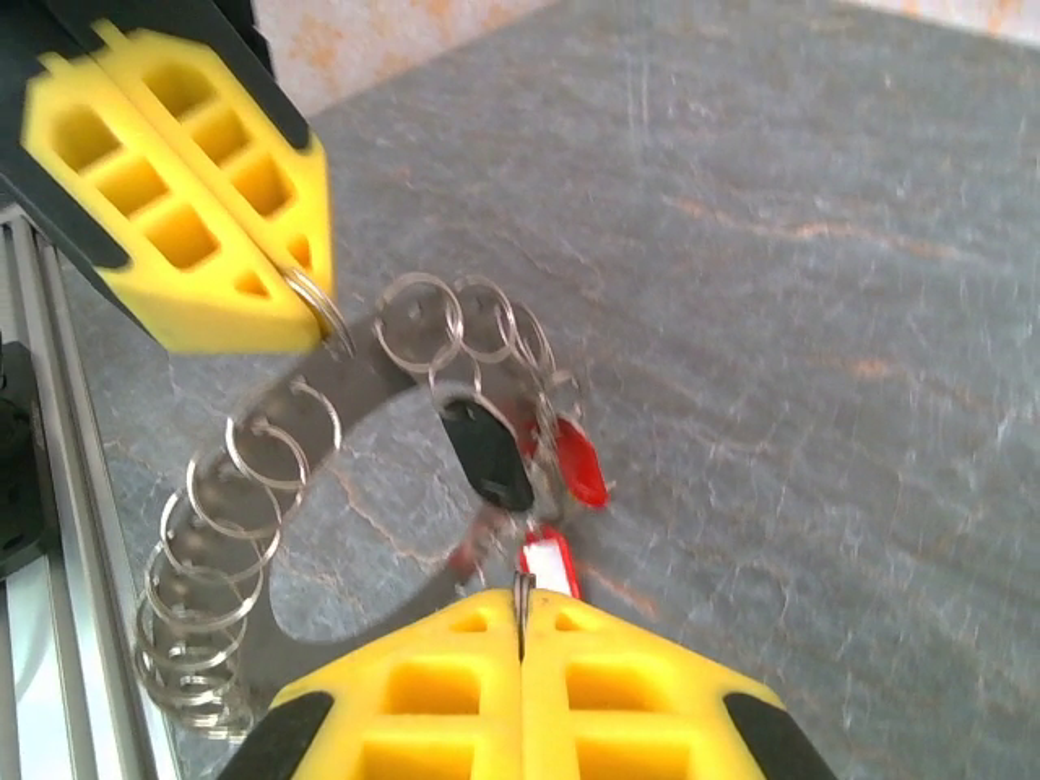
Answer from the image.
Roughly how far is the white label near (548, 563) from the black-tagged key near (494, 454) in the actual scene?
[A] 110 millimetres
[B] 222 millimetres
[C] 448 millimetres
A
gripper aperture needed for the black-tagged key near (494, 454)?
17 millimetres
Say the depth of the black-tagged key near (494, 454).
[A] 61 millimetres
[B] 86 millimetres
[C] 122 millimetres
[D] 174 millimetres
D
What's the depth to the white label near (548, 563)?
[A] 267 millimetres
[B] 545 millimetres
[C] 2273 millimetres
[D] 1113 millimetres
A
